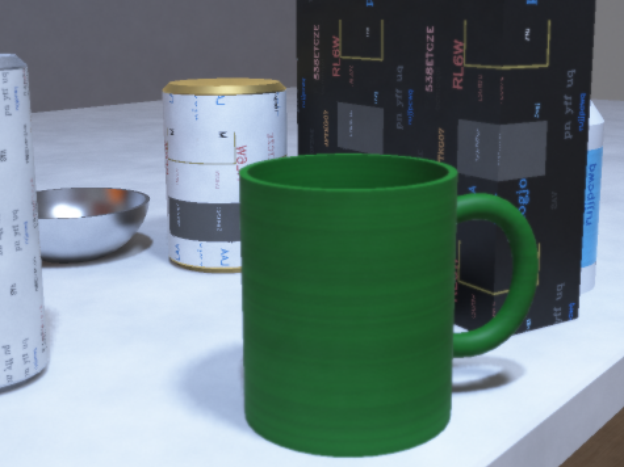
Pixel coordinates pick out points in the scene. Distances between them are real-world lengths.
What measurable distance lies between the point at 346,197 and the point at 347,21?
220 mm

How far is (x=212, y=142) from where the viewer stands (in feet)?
1.670

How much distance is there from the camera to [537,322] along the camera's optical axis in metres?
0.432

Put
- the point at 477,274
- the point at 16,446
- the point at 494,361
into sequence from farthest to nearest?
the point at 477,274 > the point at 494,361 > the point at 16,446

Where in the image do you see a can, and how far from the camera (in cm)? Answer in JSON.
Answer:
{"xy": [212, 162], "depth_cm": 51.2}

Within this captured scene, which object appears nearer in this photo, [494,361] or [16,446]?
[16,446]

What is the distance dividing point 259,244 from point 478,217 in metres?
0.087

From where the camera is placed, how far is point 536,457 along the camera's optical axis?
0.342 m

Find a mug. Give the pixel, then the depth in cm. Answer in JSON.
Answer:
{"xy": [361, 299], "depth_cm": 29.8}

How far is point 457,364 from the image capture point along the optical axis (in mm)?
392

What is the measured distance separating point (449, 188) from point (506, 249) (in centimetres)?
11.3

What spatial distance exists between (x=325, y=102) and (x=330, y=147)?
2.6 centimetres

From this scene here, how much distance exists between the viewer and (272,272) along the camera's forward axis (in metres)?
0.306

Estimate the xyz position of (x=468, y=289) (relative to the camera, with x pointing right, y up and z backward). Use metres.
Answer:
(0.075, -0.027, -0.428)

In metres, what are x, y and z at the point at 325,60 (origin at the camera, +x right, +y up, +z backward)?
(0.008, 0.098, -0.508)

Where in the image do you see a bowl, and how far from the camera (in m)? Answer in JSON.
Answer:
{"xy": [87, 231], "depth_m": 0.530}

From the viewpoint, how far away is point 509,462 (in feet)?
1.060

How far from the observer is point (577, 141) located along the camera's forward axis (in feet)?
1.385

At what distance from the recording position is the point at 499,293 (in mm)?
415
